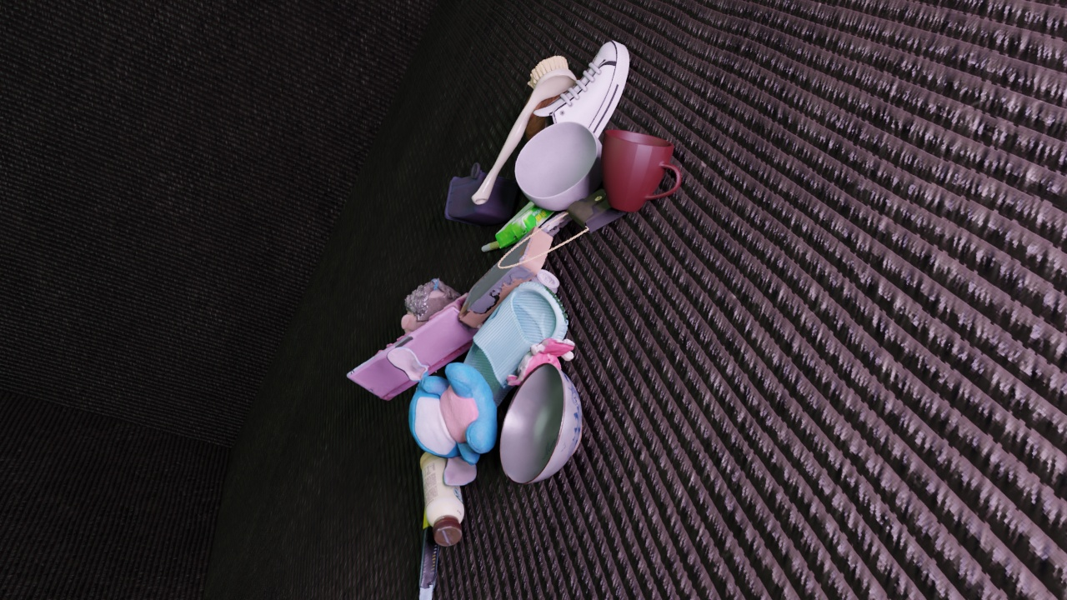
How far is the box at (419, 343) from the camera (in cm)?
128.0
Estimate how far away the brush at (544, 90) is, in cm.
123.8
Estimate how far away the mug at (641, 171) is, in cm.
94.1
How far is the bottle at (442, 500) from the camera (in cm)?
114.3
